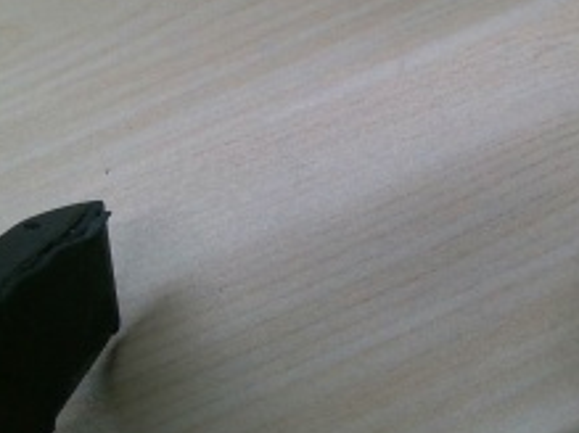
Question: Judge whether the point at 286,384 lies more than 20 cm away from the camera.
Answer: Nope

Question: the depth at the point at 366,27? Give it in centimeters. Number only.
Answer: 12.5

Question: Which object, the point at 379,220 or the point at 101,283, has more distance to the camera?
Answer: point at 379,220

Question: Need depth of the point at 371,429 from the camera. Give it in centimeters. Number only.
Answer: 9.4

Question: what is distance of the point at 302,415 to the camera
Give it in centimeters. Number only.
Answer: 9.6

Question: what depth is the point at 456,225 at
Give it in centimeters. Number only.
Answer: 10.5

